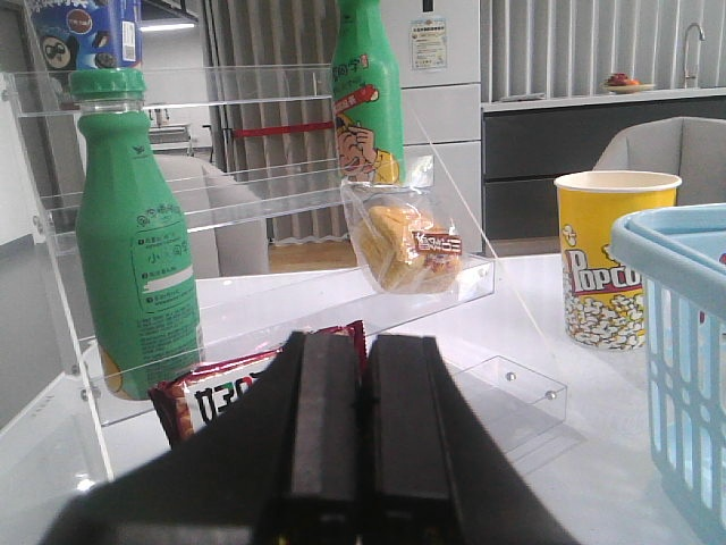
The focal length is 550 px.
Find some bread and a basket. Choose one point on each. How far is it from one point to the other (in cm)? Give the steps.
Bread: pixel (404, 267), depth ≈ 45.1 cm
Basket: pixel (674, 246), depth ≈ 31.0 cm
Difference across the image ≈ 14.0 cm
Depth difference = 45.1 - 31.0 = 14.1 cm
Distance = √(difference across the image² + depth difference²) = √(14.0² + 14.1²) = 19.9 cm
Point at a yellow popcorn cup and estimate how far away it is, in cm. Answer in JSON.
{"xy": [604, 290], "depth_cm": 57.7}
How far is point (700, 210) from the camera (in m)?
0.393
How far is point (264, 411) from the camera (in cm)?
8.6
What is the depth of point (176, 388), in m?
0.323
